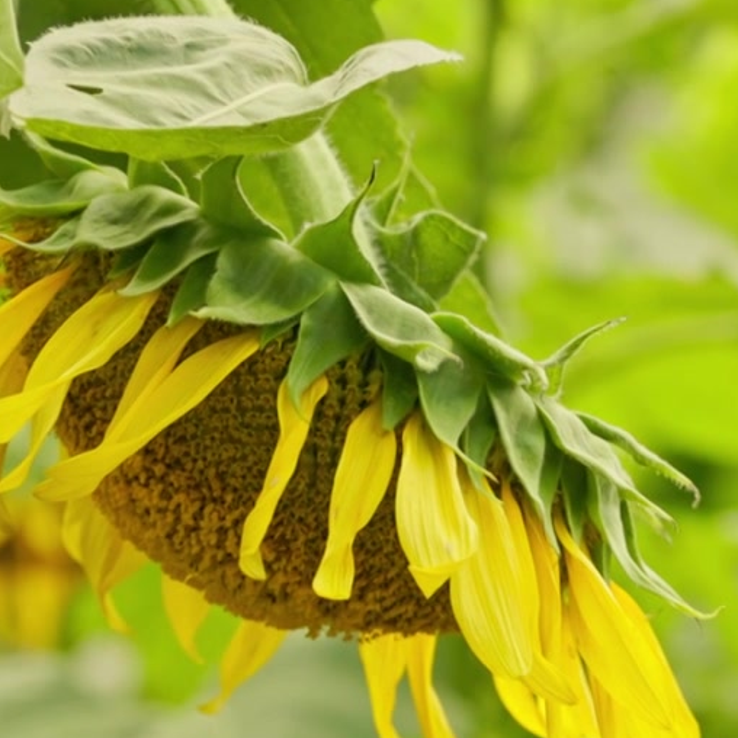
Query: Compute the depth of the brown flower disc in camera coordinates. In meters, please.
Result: approximately 0.566 m
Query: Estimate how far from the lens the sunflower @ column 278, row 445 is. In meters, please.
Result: approximately 0.551 m
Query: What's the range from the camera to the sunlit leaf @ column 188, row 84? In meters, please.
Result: approximately 0.511 m
